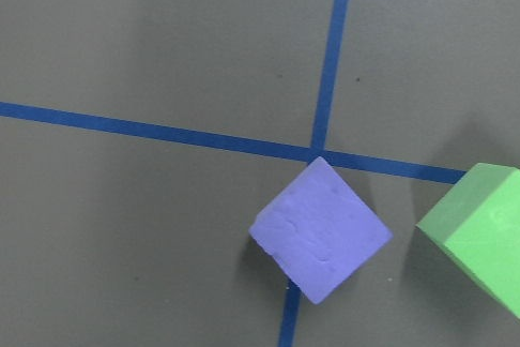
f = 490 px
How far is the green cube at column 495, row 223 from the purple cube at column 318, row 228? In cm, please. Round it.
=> About 10cm.
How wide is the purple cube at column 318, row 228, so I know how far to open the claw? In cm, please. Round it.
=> About 6cm.
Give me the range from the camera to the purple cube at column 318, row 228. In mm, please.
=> About 285mm.
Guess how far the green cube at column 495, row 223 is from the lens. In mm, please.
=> About 277mm.
